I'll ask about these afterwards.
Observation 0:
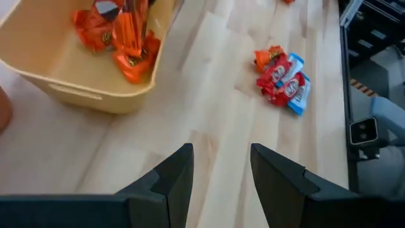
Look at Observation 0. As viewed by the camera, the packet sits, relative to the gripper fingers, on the right.
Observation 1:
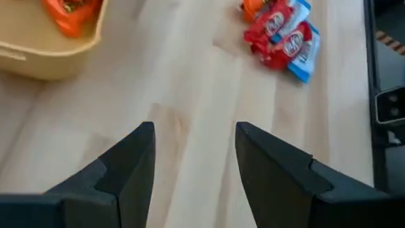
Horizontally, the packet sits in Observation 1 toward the right.
